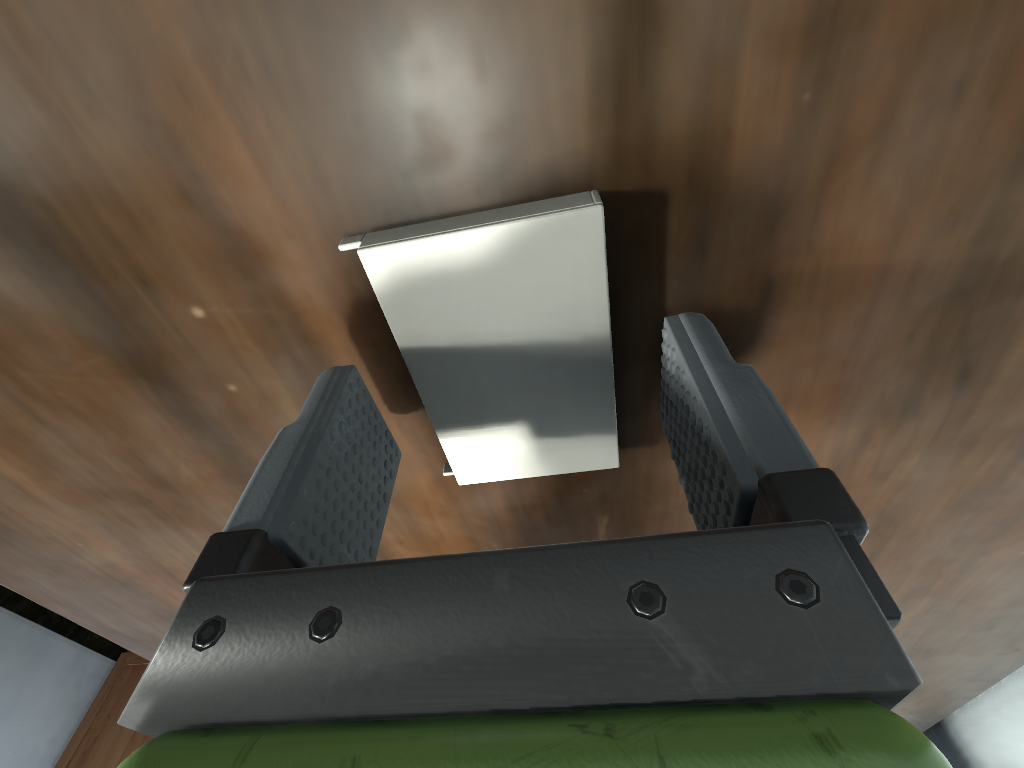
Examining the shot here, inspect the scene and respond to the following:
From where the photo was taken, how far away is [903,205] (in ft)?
0.37

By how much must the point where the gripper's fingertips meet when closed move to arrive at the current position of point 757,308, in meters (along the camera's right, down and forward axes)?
(0.070, -0.024, 0.001)

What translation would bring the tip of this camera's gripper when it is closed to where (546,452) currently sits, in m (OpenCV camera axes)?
(0.011, 0.021, 0.027)

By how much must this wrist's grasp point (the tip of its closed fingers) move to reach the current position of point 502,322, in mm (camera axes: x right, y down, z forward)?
(-4, -19, -8)

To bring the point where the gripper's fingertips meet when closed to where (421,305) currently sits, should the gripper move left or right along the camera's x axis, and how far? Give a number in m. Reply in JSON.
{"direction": "left", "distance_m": 0.025}

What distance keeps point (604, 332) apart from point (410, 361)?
2.18 inches

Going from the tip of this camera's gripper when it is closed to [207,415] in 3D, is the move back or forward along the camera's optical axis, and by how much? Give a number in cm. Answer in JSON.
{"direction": "forward", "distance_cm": 3.2}

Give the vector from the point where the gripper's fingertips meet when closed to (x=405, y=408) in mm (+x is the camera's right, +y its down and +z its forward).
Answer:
(-38, 6, 29)

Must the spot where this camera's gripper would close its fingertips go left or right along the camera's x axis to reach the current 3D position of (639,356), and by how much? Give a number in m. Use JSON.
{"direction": "right", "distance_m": 0.039}

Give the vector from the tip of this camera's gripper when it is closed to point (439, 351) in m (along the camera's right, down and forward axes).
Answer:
(-0.022, -0.012, -0.001)

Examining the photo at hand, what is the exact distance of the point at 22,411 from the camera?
162 millimetres

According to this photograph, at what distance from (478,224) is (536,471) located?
3.58 inches

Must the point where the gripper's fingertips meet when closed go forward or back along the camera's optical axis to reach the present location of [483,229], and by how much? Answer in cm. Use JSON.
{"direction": "back", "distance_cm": 2.4}

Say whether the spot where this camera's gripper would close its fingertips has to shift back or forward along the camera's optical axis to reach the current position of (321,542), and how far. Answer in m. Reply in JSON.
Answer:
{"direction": "back", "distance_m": 0.034}

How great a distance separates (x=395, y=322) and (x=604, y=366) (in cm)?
6.0

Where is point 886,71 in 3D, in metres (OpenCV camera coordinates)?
(0.077, -0.065, 0.095)

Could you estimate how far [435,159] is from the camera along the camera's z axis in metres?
0.11

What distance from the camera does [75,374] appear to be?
0.15m

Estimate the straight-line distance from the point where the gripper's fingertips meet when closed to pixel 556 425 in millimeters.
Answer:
25

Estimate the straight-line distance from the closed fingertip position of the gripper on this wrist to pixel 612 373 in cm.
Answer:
2.9
